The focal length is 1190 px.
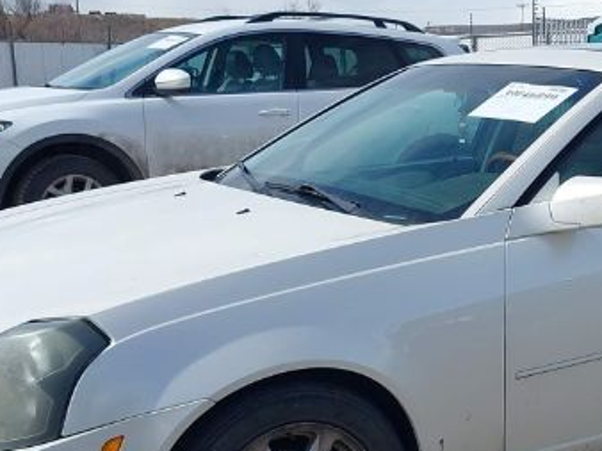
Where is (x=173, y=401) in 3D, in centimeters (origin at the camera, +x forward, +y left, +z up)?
(312, 33, -46)

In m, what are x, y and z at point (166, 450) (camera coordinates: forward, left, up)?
(3.13, 0.35, -0.59)

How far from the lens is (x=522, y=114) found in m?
4.02

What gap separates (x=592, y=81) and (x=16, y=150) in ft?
17.4

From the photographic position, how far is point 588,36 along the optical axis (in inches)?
970

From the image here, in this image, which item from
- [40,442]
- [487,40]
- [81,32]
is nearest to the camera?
[40,442]

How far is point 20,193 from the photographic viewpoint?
28.0 ft

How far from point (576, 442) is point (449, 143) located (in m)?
1.12

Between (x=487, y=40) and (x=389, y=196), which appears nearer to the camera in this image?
(x=389, y=196)

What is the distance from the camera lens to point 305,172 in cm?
437

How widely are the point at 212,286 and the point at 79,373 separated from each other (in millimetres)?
442

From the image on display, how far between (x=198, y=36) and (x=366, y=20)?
145 centimetres

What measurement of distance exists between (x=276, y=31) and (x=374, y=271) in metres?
6.24

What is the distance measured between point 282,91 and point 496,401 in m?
6.08

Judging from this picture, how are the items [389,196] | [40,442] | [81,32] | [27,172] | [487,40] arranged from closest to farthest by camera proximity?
[40,442]
[389,196]
[27,172]
[487,40]
[81,32]

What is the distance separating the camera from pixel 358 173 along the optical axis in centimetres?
418

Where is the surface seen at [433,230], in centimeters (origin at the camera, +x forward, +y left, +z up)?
(358, -40, -2)

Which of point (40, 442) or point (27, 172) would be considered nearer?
point (40, 442)

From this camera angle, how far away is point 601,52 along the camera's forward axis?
4461mm

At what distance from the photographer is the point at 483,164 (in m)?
3.90

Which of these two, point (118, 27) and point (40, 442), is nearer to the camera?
point (40, 442)

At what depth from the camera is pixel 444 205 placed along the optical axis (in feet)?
12.2

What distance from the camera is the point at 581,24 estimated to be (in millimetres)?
29256
